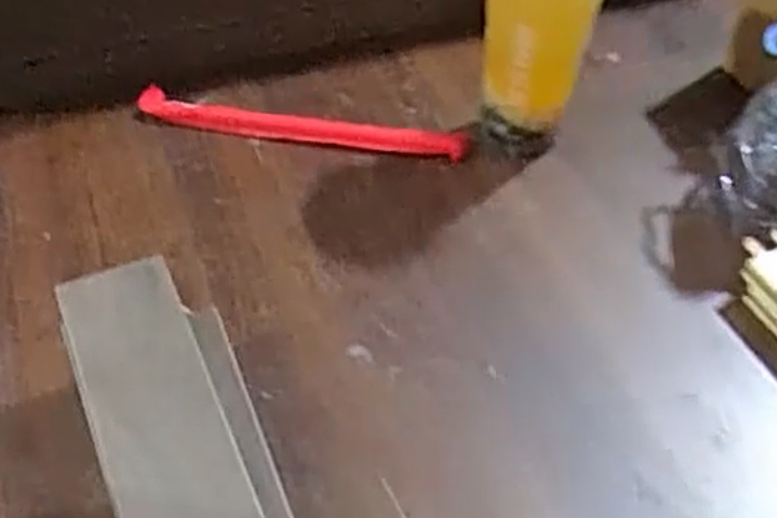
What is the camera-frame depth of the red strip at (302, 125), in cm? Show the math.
Edge pixels: (135, 103), (467, 150)
True size across the line of sight ~ 25.6 cm
Size in the image = sqrt((467 - 135)**2 + (150 - 103)**2) = 335 px
Focal length ~ 950 px
Depth = focal length * true size / size in the image = 950 * 25.6 / 335 = 72.6 cm
